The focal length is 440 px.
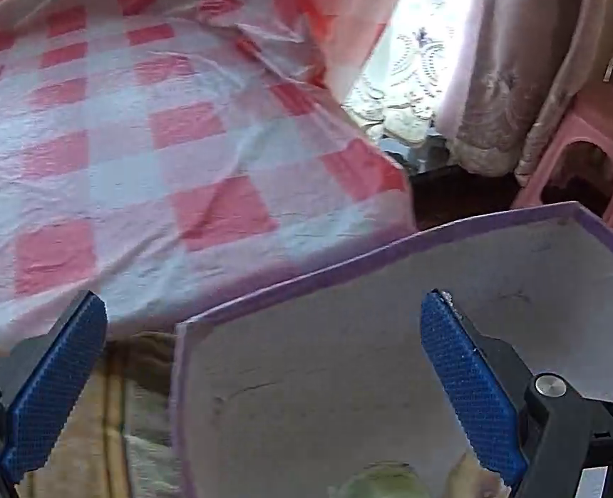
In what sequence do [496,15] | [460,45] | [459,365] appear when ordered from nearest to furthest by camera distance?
[459,365] < [496,15] < [460,45]

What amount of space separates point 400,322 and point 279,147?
16.3cm

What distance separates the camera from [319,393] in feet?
1.04

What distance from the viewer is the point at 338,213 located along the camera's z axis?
284mm

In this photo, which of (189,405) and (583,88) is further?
(583,88)

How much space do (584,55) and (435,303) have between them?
1031 mm

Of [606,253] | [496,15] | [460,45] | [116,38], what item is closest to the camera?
[606,253]

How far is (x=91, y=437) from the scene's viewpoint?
18.5 cm

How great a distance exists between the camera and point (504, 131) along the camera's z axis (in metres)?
1.07

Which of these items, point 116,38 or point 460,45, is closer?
point 116,38

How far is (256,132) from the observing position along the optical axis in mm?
339

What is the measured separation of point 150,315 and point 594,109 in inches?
42.54

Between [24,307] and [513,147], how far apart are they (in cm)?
119.3

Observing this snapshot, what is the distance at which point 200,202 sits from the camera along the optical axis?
11.23 inches

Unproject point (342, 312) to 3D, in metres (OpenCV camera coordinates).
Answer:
(0.023, 0.041, 0.282)

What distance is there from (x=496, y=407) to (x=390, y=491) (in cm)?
20.6

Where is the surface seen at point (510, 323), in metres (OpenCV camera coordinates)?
(0.182, 0.072, 0.359)

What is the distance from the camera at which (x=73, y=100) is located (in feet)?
1.20

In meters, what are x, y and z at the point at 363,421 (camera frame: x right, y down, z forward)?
(0.044, 0.128, 0.305)

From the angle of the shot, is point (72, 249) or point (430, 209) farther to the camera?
point (430, 209)

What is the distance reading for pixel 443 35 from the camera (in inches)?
39.53

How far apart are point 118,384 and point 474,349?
200 millimetres

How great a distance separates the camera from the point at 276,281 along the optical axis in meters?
0.25
